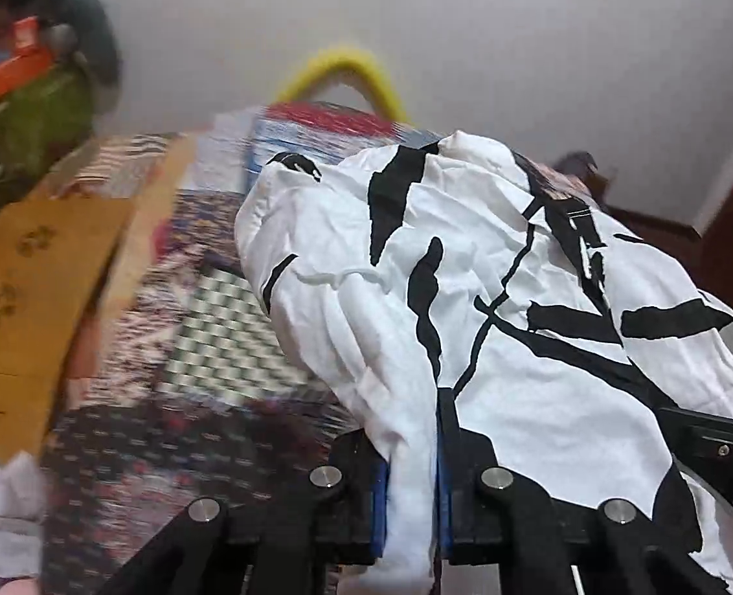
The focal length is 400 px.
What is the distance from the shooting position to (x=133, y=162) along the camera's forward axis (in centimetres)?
69.2

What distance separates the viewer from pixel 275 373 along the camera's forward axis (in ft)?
1.228

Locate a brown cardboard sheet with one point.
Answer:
(2,310)

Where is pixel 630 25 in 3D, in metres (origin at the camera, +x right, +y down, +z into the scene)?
(0.987, -1.082, 1.020)

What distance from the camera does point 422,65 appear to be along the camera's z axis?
1221 mm

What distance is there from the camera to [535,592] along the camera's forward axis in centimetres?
4.6

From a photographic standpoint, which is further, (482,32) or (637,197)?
(637,197)

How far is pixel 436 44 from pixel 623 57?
78.7 centimetres

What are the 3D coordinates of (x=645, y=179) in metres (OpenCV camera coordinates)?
(1.393, -0.611, 1.590)

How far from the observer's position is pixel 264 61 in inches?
46.23

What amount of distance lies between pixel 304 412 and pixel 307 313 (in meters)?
0.219

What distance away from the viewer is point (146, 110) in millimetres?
1231

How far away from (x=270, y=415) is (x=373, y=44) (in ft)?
4.190

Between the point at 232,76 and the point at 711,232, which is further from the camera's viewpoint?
the point at 711,232

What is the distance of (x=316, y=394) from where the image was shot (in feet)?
1.087

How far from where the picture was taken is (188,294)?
1.405 ft

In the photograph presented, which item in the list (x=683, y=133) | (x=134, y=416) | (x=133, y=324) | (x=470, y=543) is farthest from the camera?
(x=683, y=133)

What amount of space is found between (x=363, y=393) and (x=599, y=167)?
1.906m
